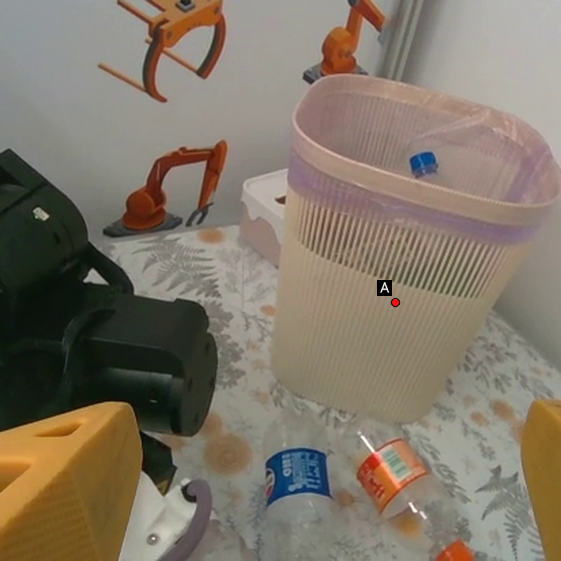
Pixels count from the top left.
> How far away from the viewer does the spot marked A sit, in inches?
19.6 inches
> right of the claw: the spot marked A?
Yes
